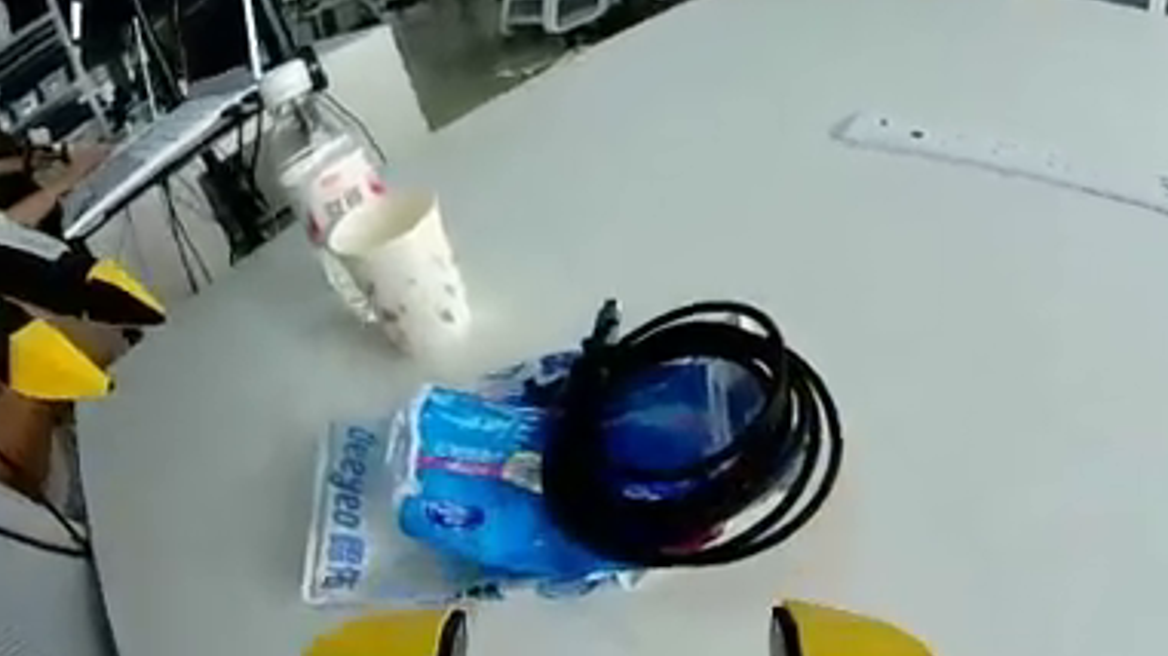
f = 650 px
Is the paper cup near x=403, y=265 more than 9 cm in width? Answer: no
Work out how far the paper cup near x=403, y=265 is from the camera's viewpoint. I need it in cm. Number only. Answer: 32.1
